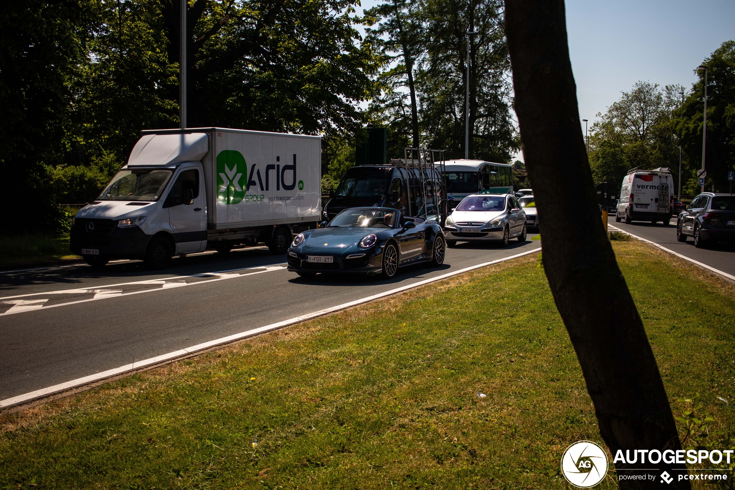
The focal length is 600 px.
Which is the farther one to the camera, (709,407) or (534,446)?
(709,407)

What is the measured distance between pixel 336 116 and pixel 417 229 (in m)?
13.3

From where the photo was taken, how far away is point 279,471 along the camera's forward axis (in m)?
3.40

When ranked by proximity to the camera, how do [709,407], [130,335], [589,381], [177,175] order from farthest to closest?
[177,175], [130,335], [709,407], [589,381]

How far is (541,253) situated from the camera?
2.42m

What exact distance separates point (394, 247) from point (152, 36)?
14.6 m

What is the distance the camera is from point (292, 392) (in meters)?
4.69

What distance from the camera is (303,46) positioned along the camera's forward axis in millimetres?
25281

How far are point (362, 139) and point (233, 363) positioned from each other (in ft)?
70.9

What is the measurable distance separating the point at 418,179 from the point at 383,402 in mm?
17785

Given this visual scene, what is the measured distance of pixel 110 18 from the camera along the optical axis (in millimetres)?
20438

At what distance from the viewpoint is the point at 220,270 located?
13438 mm

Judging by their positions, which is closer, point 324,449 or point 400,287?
point 324,449

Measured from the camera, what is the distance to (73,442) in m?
3.83

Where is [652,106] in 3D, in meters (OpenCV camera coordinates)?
(37.13, -17.97, 78.69)

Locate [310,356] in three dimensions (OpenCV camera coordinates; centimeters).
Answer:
(-54, 106, 575)

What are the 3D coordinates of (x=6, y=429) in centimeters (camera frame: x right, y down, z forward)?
(-248, 127, 416)

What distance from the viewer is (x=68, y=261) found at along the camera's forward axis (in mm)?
15094

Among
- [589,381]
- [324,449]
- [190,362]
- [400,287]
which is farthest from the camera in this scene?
[400,287]

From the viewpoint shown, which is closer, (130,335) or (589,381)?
(589,381)

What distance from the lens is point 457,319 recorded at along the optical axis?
24.0 ft

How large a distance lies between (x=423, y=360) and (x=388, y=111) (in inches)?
1668

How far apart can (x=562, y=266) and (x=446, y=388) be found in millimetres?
2725
